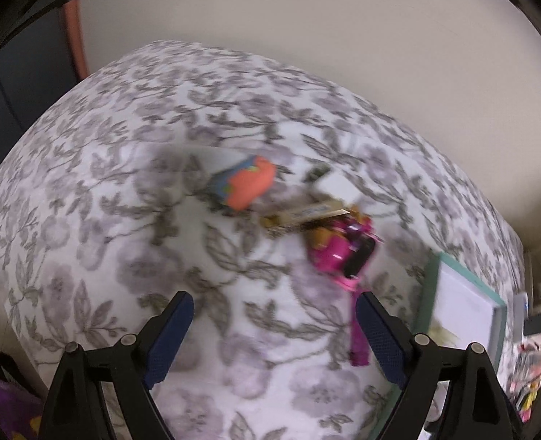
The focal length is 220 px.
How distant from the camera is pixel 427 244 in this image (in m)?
0.25

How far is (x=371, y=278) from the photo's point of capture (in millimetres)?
218

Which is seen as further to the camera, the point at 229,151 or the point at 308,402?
the point at 229,151

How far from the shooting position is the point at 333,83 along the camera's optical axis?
1.285 feet

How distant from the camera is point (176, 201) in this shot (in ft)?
0.74

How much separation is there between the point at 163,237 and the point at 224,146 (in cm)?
13.6

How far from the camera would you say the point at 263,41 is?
1.314 feet

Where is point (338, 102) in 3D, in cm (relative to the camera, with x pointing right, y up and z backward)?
(12.3, 21.8, -35.8)

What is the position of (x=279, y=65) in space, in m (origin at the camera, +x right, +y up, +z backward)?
(0.018, 0.338, -0.402)

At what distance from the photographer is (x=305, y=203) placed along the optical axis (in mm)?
247

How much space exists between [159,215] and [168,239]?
0.100 ft

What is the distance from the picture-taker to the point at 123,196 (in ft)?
0.71

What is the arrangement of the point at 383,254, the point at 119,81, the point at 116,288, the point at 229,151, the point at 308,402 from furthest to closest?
the point at 119,81
the point at 229,151
the point at 383,254
the point at 116,288
the point at 308,402

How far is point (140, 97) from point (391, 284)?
481 mm

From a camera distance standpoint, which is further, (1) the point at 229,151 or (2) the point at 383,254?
(1) the point at 229,151

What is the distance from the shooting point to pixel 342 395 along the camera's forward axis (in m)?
0.16

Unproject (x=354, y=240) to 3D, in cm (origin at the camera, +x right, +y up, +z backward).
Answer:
(8.0, -1.9, -20.2)

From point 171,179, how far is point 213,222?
0.251 ft

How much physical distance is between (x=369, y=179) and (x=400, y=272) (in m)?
0.13

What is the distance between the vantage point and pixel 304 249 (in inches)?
8.72

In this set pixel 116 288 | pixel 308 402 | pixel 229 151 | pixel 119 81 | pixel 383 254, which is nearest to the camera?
pixel 308 402
